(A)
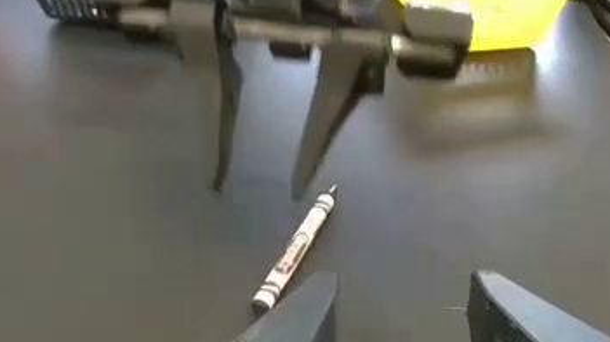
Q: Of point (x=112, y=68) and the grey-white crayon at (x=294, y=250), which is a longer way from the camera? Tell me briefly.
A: Farther: point (x=112, y=68)
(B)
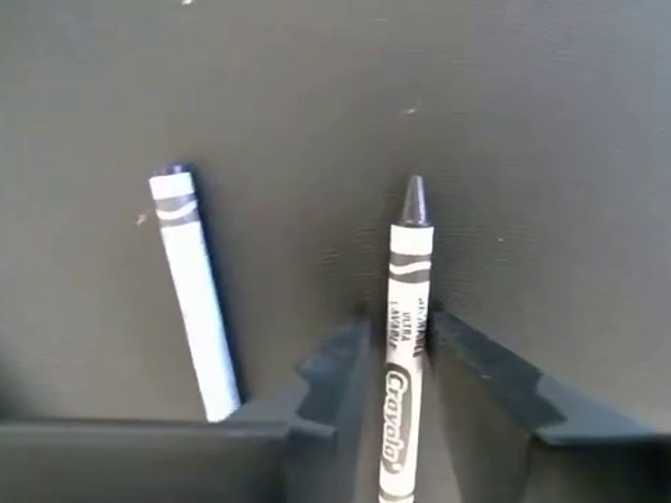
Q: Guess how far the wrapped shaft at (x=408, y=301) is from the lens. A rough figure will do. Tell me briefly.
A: I'd estimate 9 centimetres.
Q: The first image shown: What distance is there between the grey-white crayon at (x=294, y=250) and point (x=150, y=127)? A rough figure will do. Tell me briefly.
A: About 14 centimetres, straight-line.
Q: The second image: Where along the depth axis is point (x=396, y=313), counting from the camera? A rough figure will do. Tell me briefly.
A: That's 10 centimetres.
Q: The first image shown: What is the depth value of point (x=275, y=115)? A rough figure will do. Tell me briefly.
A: Depth: 37 centimetres.
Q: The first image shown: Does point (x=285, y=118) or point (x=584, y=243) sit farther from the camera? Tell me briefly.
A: Point (x=285, y=118) sits farther back.
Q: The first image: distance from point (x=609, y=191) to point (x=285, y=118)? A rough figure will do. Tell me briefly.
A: It comes to 20 centimetres.
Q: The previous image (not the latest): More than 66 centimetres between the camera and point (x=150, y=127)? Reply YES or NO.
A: NO.
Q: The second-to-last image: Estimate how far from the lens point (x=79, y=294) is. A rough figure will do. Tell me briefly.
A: About 26 centimetres.
